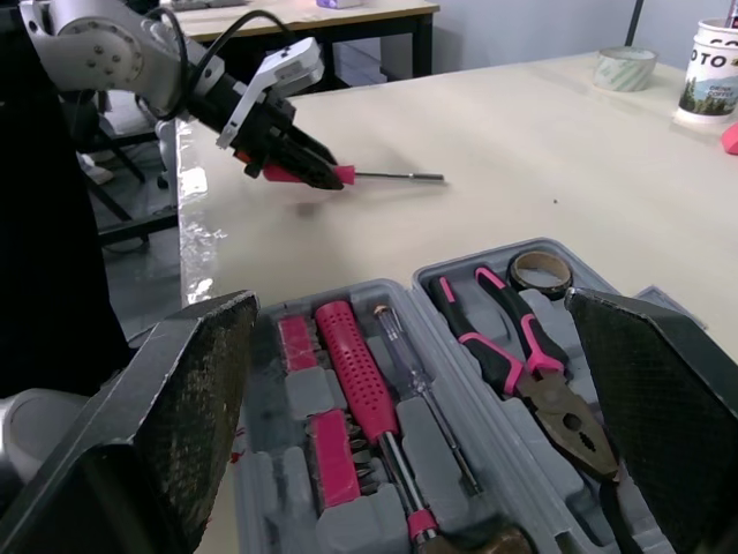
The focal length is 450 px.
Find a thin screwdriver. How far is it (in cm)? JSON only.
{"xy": [400, 349], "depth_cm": 26.3}
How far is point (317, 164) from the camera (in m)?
0.41
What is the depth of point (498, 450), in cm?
20.5
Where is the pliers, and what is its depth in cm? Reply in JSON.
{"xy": [536, 380], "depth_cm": 24.2}
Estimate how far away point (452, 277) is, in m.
0.31
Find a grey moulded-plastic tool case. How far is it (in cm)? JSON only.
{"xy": [534, 489], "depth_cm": 19.1}
